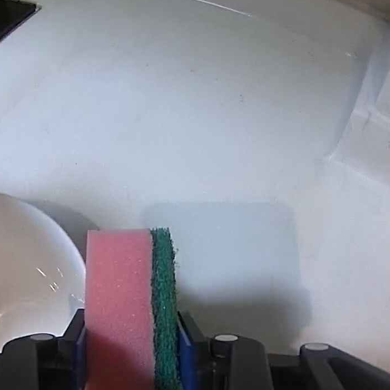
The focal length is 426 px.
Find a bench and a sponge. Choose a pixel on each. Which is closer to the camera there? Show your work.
Bench: at (173, 110), depth ≈ 31.2 cm
Sponge: at (131, 322), depth ≈ 12.6 cm
Compare the depths: 12.6 < 31.2
Closer to the camera: sponge
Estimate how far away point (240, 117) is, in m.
0.304
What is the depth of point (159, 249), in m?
0.137
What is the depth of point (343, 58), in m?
0.328
